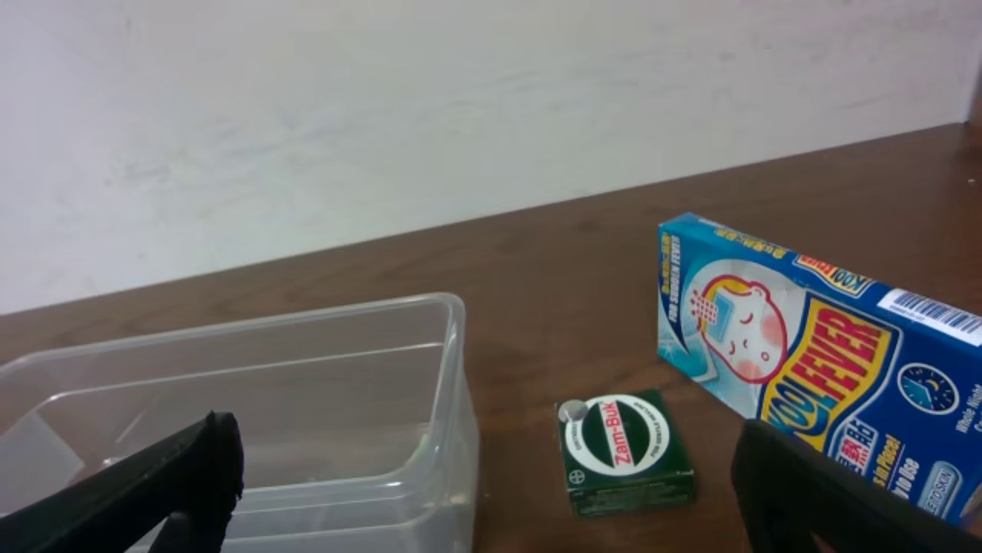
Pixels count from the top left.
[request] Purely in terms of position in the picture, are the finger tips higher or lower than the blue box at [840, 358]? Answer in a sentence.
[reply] The finger tips are lower in the picture.
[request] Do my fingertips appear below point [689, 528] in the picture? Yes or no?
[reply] No.
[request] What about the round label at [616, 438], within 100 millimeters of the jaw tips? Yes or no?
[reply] no
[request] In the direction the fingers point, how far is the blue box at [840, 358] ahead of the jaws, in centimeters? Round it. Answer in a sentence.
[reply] The forward offset of the blue box at [840, 358] from the gripper's fingertips along the tool axis is 12 centimeters.
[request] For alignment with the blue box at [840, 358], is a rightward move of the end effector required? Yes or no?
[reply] yes
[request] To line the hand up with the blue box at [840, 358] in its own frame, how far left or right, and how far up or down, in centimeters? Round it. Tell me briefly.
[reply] You'd move 16 centimeters to the right and 6 centimeters down.
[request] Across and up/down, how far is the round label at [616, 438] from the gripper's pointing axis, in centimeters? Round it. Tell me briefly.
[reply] Shift 7 centimeters to the right and 12 centimeters down.
